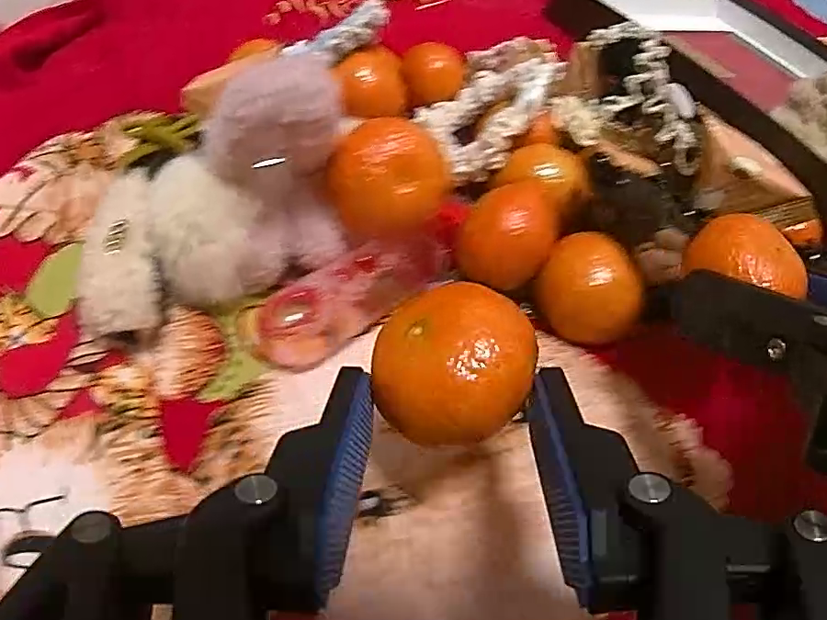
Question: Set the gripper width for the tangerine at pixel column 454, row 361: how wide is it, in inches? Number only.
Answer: 1.4

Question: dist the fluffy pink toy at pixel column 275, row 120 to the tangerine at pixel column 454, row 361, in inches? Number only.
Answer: 3.2

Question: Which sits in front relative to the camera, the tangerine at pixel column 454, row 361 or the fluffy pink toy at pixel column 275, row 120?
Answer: tangerine

